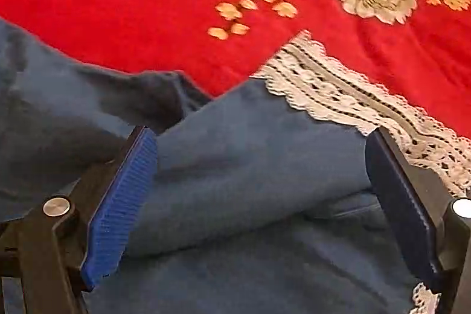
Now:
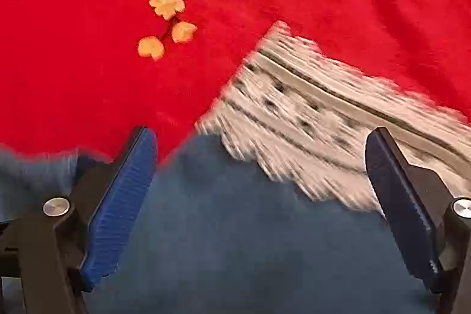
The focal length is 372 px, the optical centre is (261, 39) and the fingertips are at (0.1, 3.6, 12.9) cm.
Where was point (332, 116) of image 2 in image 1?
[331, 85]
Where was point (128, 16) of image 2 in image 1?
[199, 13]
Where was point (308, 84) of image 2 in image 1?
[319, 67]
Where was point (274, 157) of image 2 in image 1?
[296, 99]
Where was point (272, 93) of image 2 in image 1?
[296, 66]
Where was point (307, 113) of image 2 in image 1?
[316, 82]
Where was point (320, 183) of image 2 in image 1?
[322, 115]
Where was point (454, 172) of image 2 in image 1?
[401, 128]
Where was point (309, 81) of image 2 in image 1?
[320, 65]
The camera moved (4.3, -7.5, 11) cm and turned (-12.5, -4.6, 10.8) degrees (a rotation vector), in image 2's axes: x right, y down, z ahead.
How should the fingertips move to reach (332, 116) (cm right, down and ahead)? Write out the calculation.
In image 1: (331, 85)
Lens distortion: small
Without the rotation = (331, 85) rotated by (12.5, 4.6, -10.8) degrees = (362, -13)
Parallax in y = -13 − 116 = -129 px
Pixels from centre = -13 − 39 = -52 px
Depth = (focal length × move down − pixels from centre × move ahead) ÷ parallax = (372 × (-7.5) − (-52) × 11) ÷ (-129) = (-2790 − (-572)) ÷ (-129) = -2218 ÷ (-129) = 17.2 cm
Right of the camera ≈ 3.4 cm
Down from the camera ≈ 3.7 cm
Offset = (right, down, depth) − fingertips = (3.4, 3.7, 17.2) − (0.1, 3.6, 12.9) = (3.3, 0.1, 4.3) cm
Between the fingers? no
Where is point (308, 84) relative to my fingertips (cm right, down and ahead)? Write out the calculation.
In image 1: (319, 67)
Lens distortion: small
Without the rotation = (319, 67) rotated by (12.5, 4.6, -10.8) degrees = (347, -29)
Parallax in y = -29 − 84 = -113 px
Pixels from centre = -29 − 39 = -68 px
Depth = (focal length × move down − pixels from centre × move ahead) ÷ parallax = (372 × (-7.5) − (-68) × 11) ÷ (-113) = (-2790 − (-748)) ÷ (-113) = -2042 ÷ (-113) = 18.1 cm
Right of the camera = (x − centre x) × depth ÷ focal length = (308 − 261) × 18.1 ÷ 372 = 2.3 cm
Down from the camera = (y − centre y) × depth ÷ focal length = (84 − 39) × 18.1 ÷ 372 = 2.2 cm
Offset = (right, down, depth) − fingertips = (2.3, 2.2, 18.1) − (0.1, 3.6, 12.9) = (2.2, -1.4, 5.2) cm
Between the fingers? no
